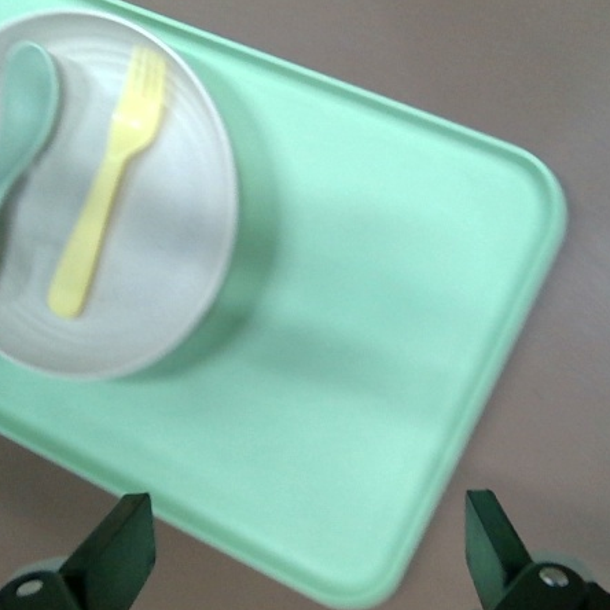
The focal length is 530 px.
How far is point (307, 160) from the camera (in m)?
0.28
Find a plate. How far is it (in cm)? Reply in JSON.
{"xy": [164, 252], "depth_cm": 29.7}
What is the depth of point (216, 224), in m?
0.28
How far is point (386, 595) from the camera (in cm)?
29.6
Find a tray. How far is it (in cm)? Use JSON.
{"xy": [383, 375], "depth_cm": 28.6}
